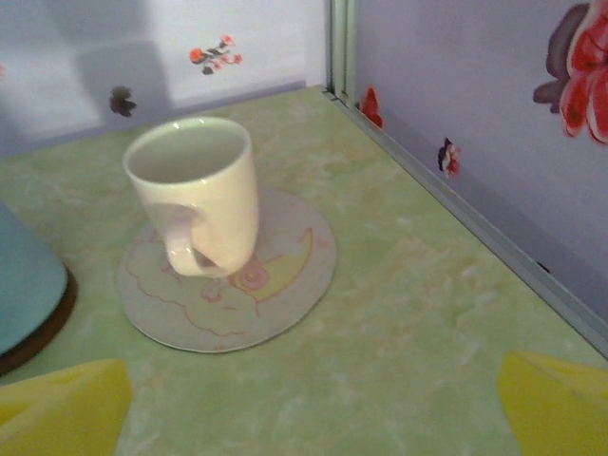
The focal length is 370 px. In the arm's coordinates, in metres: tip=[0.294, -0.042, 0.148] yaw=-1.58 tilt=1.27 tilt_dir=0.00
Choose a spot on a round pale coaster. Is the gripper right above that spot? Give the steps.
Round pale coaster: at (285, 275)
Going straight down, the gripper lands: below the image
Gap right in the image ≈ -0.027 m
Gap up in the image ≈ 0.148 m
Image right, in the arm's axes = (cos(yaw), sin(yaw)) = (cos(-1.58), sin(-1.58)) = (-0.009, -1.000)
Image up, in the arm's axes = (-sin(yaw), cos(yaw)) = (1.000, -0.009)
Move = gap right · image right + gap up · image up = -0.027 · (-0.009, -1.000) + 0.148 · (1.000, -0.009) = (0.148, 0.026) m
Goal = tip + move = (0.294, -0.042) + (0.148, 0.026) = (0.442, -0.016) m
Distance to move = √(0.148² + 0.026²) = 0.150 m
Lined up (within 0.02 m)? 0.150 ≥ 0.02, so no
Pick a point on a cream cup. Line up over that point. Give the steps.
Cream cup: at (195, 186)
Going straight down, the gripper lands: below the image
Gap right in the image ≈ -0.067 m
Gap up in the image ≈ 0.129 m
Image right, in the arm's axes = (cos(yaw), sin(yaw)) = (cos(-1.58), sin(-1.58)) = (-0.009, -1.000)
Image up, in the arm's axes = (-sin(yaw), cos(yaw)) = (1.000, -0.009)
Move = gap right · image right + gap up · image up = -0.067 · (-0.009, -1.000) + 0.129 · (1.000, -0.009) = (0.130, 0.066) m
Goal = tip + move = (0.294, -0.042) + (0.130, 0.066) = (0.424, 0.024) m
Distance to move = √(0.130² + 0.066²) = 0.146 m
Lined up already (within 0.02 m)? 0.146 ≥ 0.02, so no
